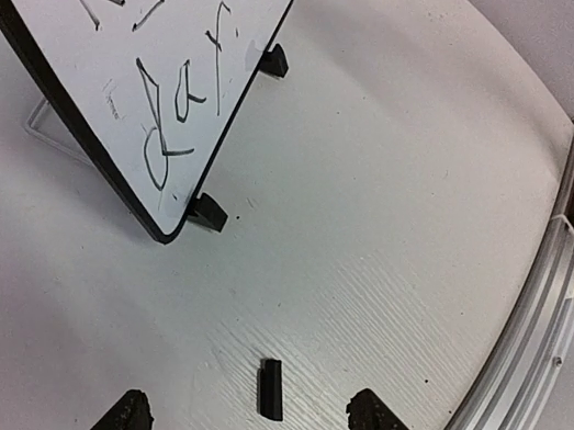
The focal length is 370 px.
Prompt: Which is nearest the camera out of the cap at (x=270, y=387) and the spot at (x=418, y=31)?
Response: That's the cap at (x=270, y=387).

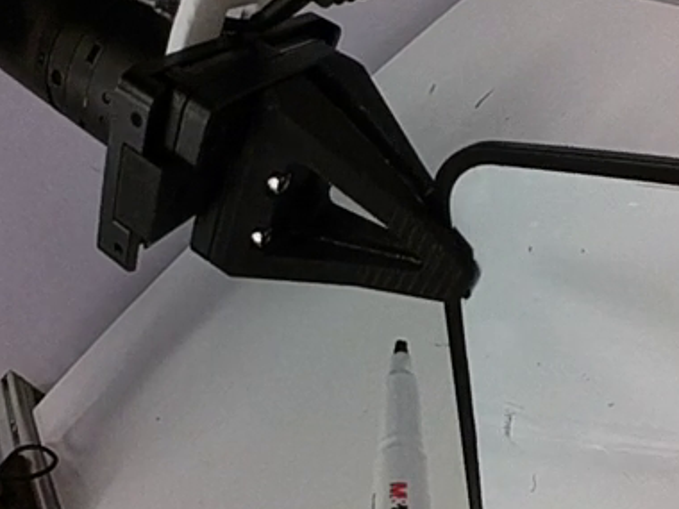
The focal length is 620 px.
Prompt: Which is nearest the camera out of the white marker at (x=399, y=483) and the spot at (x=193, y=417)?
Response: That's the white marker at (x=399, y=483).

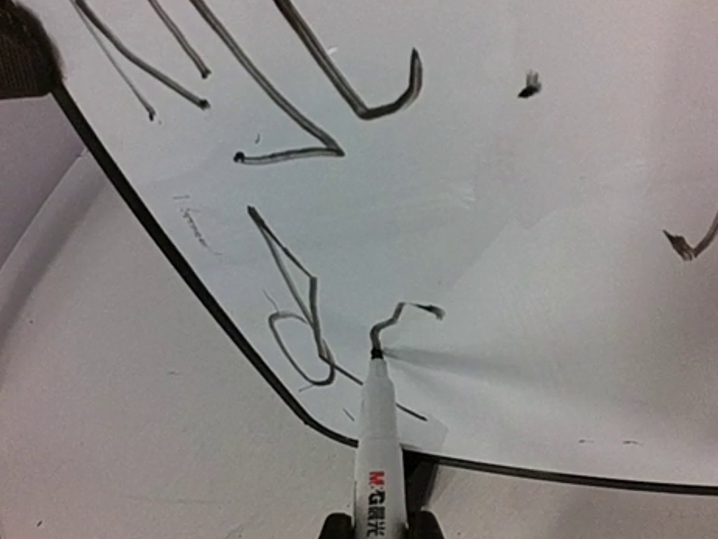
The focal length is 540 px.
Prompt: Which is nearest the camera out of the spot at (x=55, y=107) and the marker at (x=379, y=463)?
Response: That's the marker at (x=379, y=463).

